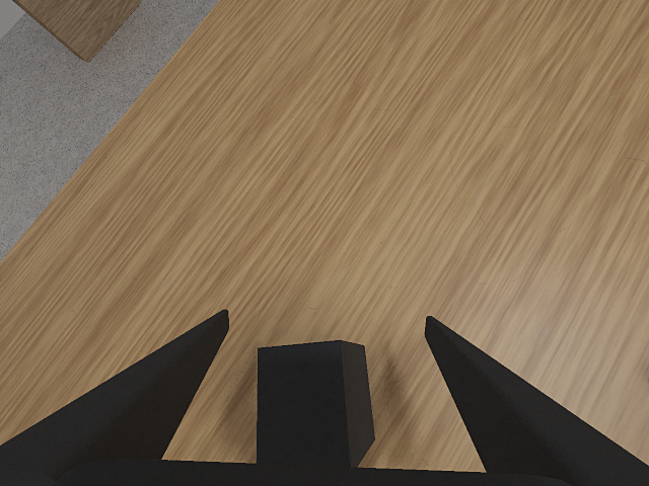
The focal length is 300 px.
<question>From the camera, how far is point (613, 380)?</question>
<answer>7.4 inches</answer>
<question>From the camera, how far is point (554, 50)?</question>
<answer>10.9 inches</answer>
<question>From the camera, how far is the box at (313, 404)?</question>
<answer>6.4 inches</answer>
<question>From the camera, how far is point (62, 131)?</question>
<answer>76.8 inches</answer>
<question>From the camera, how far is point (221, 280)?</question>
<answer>11.9 inches</answer>
